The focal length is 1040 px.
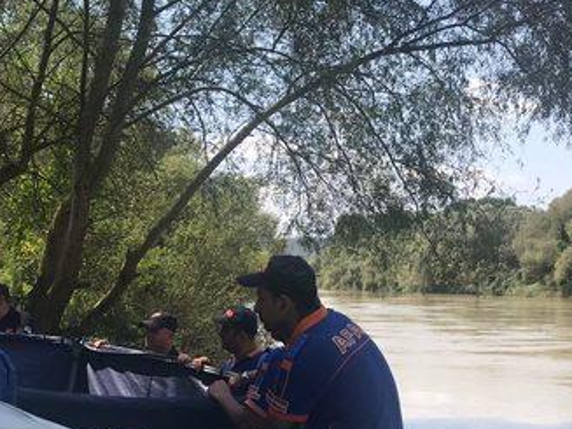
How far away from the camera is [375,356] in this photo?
12.9 feet

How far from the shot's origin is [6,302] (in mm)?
7835

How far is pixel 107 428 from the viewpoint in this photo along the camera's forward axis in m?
4.86

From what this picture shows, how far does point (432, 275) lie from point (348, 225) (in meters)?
1.17

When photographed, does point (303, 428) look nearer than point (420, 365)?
Yes

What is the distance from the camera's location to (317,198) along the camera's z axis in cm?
1216

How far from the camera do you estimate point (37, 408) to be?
4610 millimetres

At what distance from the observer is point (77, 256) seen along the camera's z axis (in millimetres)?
11473

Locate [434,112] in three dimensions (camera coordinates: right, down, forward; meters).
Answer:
(1.60, -1.09, 11.45)

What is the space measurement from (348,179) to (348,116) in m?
0.77

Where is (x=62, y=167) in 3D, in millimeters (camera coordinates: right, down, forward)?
(-2860, -605, 13215)

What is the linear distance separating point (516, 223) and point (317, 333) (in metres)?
9.03

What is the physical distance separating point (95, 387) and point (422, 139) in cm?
638

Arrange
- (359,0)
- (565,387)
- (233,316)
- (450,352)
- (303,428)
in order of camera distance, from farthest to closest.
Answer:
(450,352) > (565,387) > (359,0) > (233,316) > (303,428)

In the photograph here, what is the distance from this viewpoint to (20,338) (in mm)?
5853

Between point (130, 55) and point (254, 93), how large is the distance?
1434 mm

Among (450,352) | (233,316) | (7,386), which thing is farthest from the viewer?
(450,352)

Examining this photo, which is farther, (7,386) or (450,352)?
(450,352)

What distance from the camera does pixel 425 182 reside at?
11541 millimetres

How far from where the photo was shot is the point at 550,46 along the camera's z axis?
1114 cm

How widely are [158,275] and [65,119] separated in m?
6.90

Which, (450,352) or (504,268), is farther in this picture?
(450,352)

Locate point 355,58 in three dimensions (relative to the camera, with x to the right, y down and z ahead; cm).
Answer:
(70, -156, 1064)
